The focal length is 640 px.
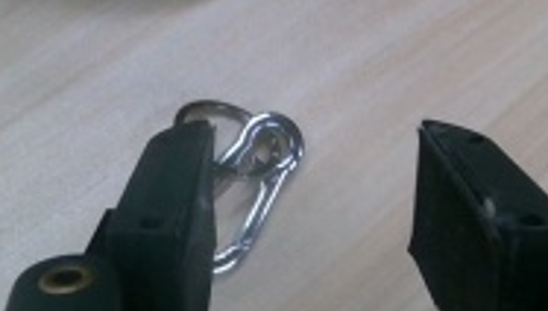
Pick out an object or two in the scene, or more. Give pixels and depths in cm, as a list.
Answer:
- small silver carabiner [250,183]: 17.9 cm

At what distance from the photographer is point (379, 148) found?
0.19 metres

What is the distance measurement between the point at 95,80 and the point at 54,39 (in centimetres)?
1.7

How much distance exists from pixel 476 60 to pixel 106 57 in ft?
0.38

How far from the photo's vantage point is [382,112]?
19.3 cm

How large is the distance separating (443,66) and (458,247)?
0.414 feet

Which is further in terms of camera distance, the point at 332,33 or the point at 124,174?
the point at 332,33

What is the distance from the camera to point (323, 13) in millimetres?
198

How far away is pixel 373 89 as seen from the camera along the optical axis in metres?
0.20

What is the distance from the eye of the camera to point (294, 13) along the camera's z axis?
0.643 ft

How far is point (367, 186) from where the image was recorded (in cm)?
18.6

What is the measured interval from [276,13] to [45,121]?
0.08 meters

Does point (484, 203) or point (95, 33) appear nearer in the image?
point (484, 203)

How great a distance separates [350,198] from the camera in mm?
184

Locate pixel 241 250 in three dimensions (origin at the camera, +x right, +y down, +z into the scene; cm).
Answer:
(-0.9, 2.6, 17.3)

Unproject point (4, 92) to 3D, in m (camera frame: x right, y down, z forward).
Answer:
(-0.073, -0.017, 0.170)

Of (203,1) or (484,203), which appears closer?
(484,203)

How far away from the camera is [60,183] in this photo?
16.7cm
